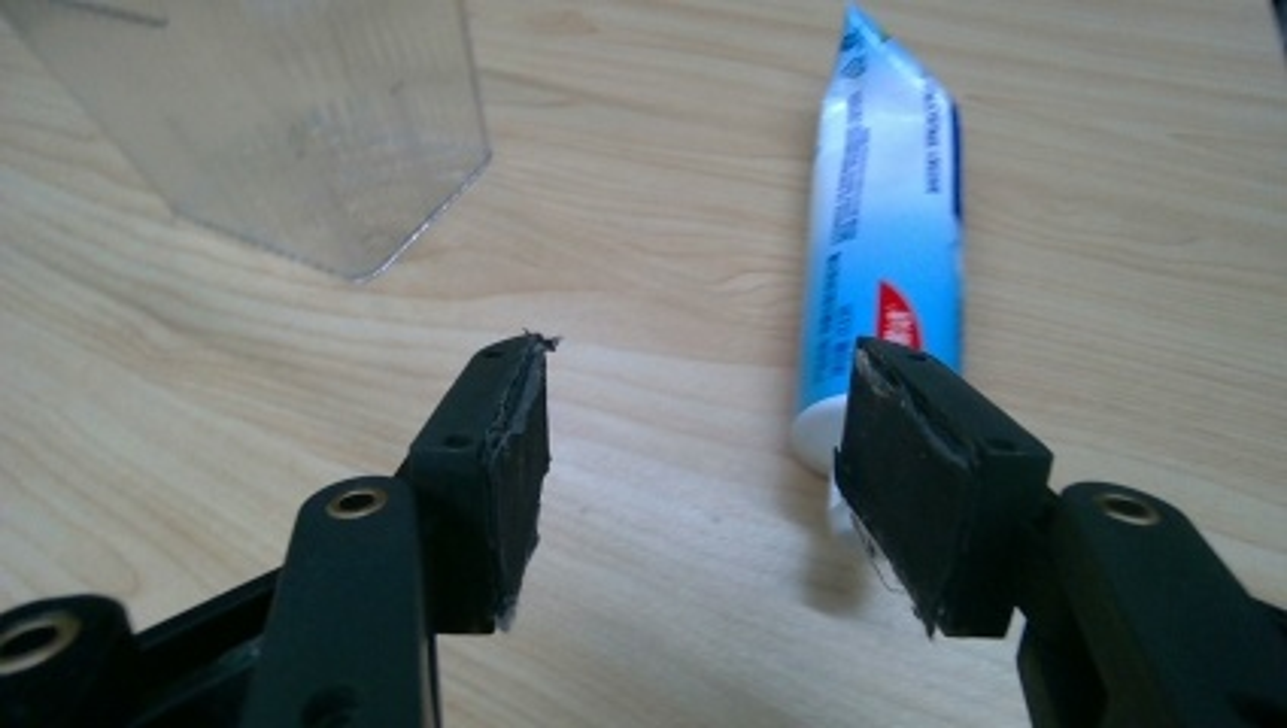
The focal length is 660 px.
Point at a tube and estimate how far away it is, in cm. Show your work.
Position in the image: (887, 247)
Edge pixels: (809, 237), (960, 249)
Size in pixels = √((960 − 809)² + (249 − 237)²) = 151 px
True size ≈ 4.1 cm
Depth = focal length × true size / size in pixels = 660 × 4.1 / 151 = 17.9 cm
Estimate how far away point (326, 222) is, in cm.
20.0
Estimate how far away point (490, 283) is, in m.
0.218
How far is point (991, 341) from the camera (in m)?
0.195
